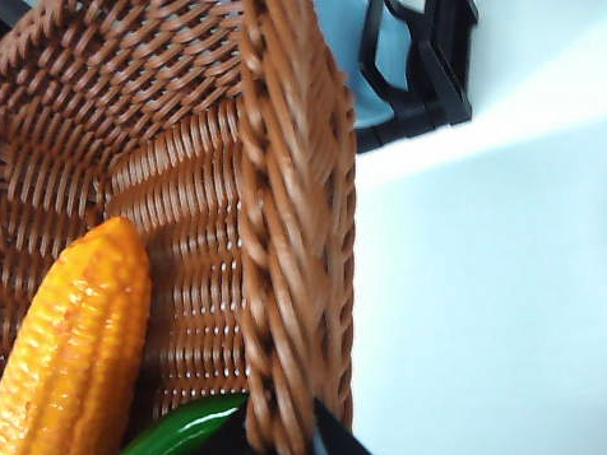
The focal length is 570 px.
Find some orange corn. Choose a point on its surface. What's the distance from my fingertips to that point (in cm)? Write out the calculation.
Where the fingertips would meet: at (281, 415), depth ≈ 13.4 cm
Orange corn: at (58, 417), depth ≈ 19.6 cm
Forward = object depth − fingertip depth = 19.6 − 13.4 = 6.2 cm
Right of the fingertips ≈ -7.6 cm
Down from the fingertips ≈ 1.3 cm
Straight-line distance = √(forward² + right² + down²) = √(6.2² + (-7.6)² + 1.3²) = 9.9 cm
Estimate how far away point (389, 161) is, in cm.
47.1
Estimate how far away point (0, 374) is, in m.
0.24
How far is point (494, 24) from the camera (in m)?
0.47
